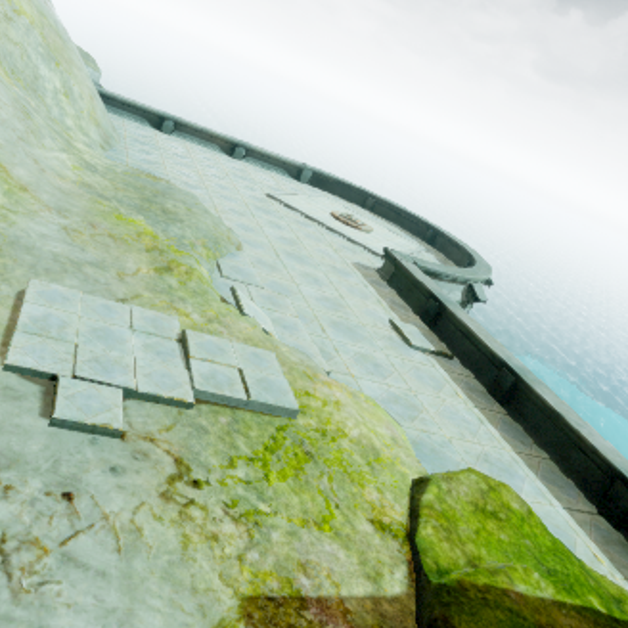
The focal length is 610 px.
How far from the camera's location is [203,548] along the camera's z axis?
609 centimetres

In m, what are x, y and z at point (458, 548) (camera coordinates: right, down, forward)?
(1.67, 2.77, 7.75)

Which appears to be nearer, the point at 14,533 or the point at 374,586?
the point at 14,533

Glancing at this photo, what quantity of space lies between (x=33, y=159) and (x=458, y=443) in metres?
11.1

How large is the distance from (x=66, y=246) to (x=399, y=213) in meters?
22.7

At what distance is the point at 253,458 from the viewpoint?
773 cm

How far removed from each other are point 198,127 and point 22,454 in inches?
969

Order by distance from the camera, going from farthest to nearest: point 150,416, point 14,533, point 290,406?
point 290,406 → point 150,416 → point 14,533

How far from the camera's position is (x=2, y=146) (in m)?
12.7

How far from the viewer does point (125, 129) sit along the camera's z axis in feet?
82.3

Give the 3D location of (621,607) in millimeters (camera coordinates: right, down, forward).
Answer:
(3766, 3622, 8345)

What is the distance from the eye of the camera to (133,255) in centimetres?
1180

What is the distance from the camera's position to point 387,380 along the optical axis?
13.4 meters

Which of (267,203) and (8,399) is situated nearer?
(8,399)

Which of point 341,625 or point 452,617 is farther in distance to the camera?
point 452,617

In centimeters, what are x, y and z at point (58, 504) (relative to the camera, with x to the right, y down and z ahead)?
(-246, 180, 575)

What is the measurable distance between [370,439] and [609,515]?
5.37 metres

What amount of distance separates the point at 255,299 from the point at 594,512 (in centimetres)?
774

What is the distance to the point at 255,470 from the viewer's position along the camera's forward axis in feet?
24.8

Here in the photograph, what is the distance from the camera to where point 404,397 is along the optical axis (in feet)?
42.5

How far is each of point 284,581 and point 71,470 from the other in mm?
2408

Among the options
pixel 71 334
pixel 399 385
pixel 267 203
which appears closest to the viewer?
pixel 71 334

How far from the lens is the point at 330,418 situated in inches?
373
